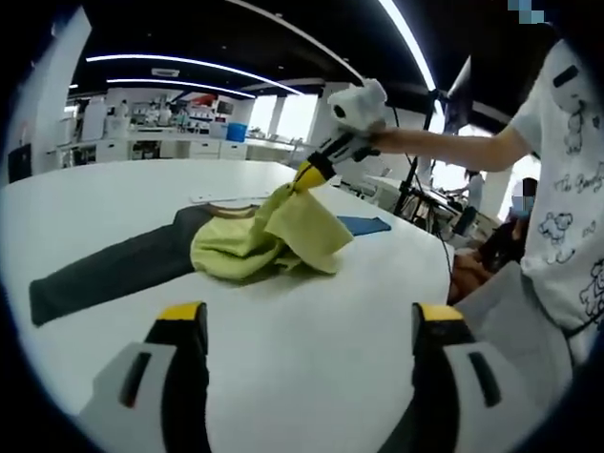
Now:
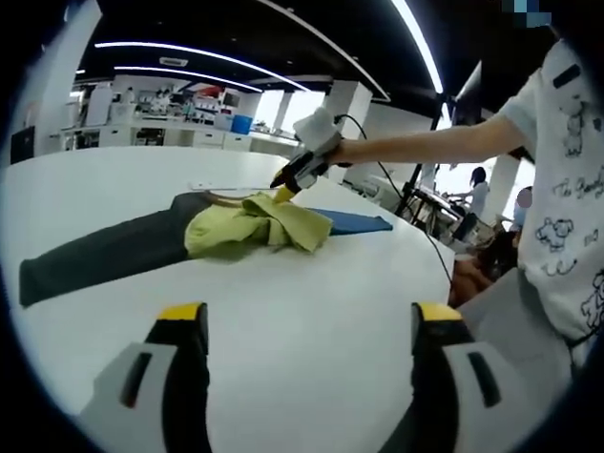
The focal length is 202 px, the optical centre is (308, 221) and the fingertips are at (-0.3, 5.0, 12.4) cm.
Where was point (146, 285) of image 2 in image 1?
[155, 300]
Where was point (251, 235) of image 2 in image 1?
[253, 245]
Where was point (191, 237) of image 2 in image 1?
[196, 252]
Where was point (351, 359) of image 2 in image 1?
[353, 359]
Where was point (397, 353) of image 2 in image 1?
[397, 353]
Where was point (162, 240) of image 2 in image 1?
[168, 255]
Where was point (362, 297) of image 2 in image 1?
[362, 298]
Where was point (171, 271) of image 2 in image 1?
[176, 284]
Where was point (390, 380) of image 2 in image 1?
[391, 381]
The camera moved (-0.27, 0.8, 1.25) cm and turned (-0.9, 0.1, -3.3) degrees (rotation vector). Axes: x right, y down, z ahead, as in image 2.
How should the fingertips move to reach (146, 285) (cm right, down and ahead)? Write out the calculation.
In image 1: (155, 300)
Lens distortion: too large to triangulate
Depth by eye ≈ 17.2 cm
Right of the camera ≈ -19.2 cm
Down from the camera ≈ 7.6 cm
Offset = (right, down, depth) - fingertips = (-19.2, 7.6, 17.2) - (-0.3, 5.0, 12.4) = (-18.9, 2.6, 4.8) cm
Between the fingers? no
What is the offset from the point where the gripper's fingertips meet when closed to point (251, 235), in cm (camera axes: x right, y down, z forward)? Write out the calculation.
In image 1: (253, 245)
Lens distortion: small
Without the rotation = (253, 245) rotated by (0.9, -0.1, 3.3) degrees = (252, 239)
Parallax in y = 239 - 235 = 4 px, too small to triangulate
Depth by eye ≈ 33.2 cm
Right of the camera ≈ -9.7 cm
Down from the camera ≈ 2.3 cm
Offset = (right, down, depth) - fingertips = (-9.7, 2.3, 33.2) - (-0.3, 5.0, 12.4) = (-9.4, -2.7, 20.8) cm
Between the fingers? no
